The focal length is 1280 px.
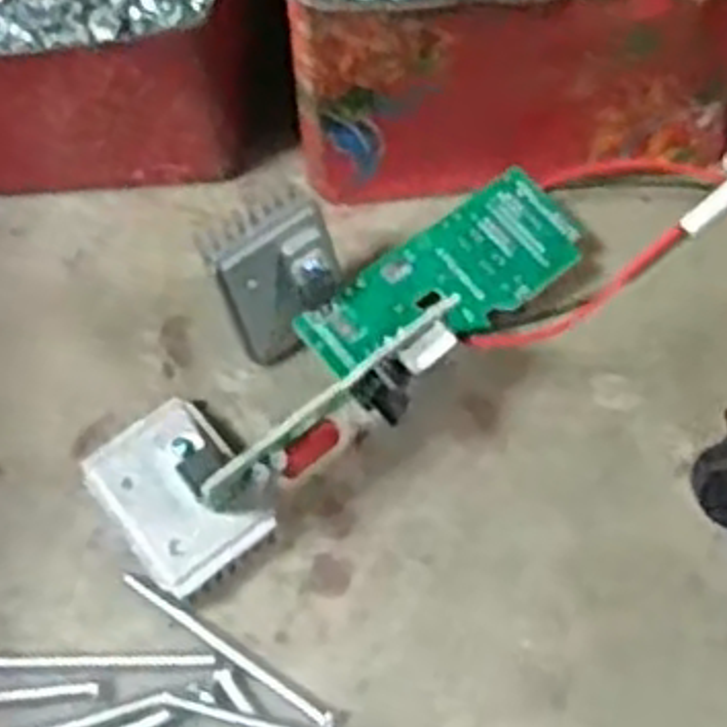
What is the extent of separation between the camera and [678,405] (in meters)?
0.345

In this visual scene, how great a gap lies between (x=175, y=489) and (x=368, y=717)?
0.072 metres

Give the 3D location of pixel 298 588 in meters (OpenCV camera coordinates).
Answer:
(-0.016, 0.056, 0.327)

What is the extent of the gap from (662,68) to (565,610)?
0.465 feet

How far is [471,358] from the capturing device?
1.160 feet

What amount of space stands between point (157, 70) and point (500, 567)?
0.518 feet

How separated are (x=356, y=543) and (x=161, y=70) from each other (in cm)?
13.5

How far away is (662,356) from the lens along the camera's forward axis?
0.353m

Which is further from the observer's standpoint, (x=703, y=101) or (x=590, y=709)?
(x=703, y=101)

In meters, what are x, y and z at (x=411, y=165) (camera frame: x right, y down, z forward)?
(0.014, -0.058, 0.367)

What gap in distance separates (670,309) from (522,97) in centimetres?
7.3

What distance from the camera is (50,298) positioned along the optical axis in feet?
1.211

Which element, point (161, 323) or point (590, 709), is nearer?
point (590, 709)

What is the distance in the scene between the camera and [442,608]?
0.324 metres

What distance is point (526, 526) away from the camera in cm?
33.1

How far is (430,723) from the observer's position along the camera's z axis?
0.312 m

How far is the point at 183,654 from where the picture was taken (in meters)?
0.320

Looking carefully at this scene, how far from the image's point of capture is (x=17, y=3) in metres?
0.351

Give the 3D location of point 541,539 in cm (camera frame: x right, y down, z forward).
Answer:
(4.5, 4.4, 33.0)

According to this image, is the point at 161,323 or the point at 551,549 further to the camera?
the point at 161,323

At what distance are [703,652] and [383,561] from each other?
0.079 meters
